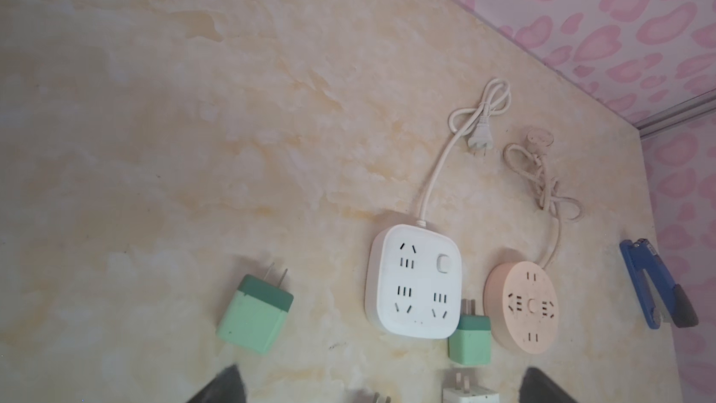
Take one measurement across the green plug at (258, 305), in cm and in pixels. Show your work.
Real size ~ 4.0 cm
Endpoints: (234, 294), (285, 318)
Size in the image = sqrt((285 - 234)**2 + (318 - 294)**2) = 56 px
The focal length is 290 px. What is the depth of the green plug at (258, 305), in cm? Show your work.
Distance = focal length * real size / size in the image = 290 * 4.0 / 56 = 20.7 cm
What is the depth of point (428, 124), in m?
0.367
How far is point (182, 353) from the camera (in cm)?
21.1
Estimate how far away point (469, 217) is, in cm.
36.7
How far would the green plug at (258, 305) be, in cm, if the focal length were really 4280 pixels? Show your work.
Distance = focal length * real size / size in the image = 4280 * 4.0 / 56 = 305.7 cm
